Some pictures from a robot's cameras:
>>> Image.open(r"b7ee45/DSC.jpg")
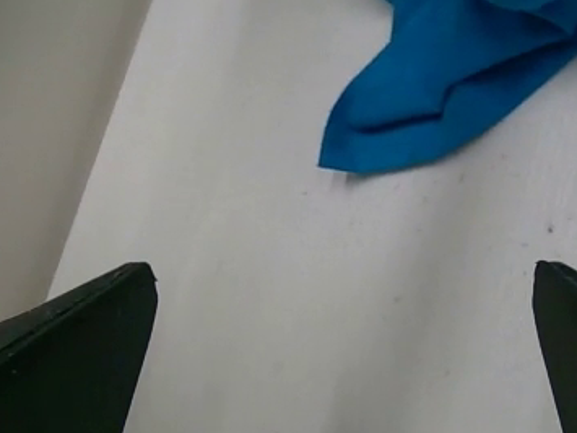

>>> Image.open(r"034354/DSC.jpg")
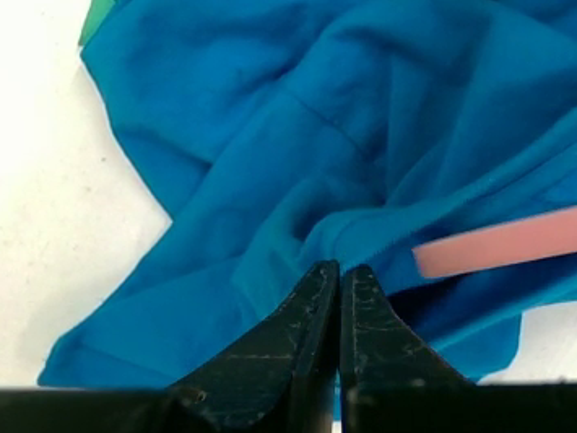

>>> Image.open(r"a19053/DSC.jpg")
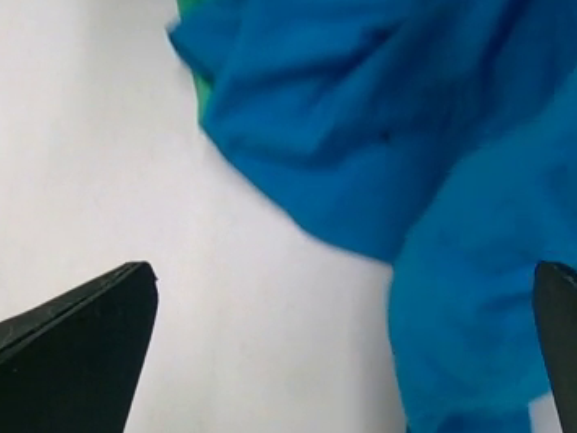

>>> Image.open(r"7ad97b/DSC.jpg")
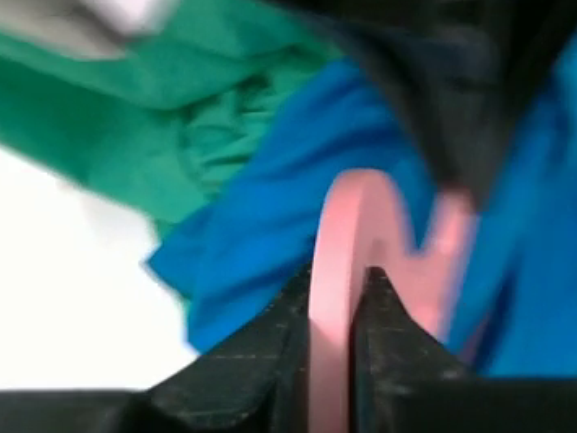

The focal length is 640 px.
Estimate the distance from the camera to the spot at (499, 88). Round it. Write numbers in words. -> Seventeen centimetres
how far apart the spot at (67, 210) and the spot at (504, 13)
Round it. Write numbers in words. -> Fifty centimetres
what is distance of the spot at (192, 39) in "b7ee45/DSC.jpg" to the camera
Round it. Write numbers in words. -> Fifty-one centimetres
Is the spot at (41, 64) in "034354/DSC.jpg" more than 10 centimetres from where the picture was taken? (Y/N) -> Y
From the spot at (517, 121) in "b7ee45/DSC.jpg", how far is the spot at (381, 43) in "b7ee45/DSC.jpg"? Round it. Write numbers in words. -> Ten centimetres
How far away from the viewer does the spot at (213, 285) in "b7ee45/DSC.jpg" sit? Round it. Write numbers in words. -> Thirty-eight centimetres
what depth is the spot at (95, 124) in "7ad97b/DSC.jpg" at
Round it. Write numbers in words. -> Fifty-six centimetres
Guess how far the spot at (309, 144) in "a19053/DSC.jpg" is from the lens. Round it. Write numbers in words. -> Thirty-seven centimetres
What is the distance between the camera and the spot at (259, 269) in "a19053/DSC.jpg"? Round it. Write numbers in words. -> Forty-one centimetres
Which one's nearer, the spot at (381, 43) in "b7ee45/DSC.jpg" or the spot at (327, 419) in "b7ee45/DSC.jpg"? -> The spot at (327, 419) in "b7ee45/DSC.jpg"
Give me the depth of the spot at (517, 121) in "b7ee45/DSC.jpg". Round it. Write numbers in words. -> Twenty-four centimetres
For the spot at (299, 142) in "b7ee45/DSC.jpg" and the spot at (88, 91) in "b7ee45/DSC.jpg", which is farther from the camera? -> The spot at (88, 91) in "b7ee45/DSC.jpg"
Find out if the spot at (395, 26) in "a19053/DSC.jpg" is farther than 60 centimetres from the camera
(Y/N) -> N
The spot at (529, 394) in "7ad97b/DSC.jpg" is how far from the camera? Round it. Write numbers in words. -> Three centimetres
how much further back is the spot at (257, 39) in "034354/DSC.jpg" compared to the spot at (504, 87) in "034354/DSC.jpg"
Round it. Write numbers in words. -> Six centimetres
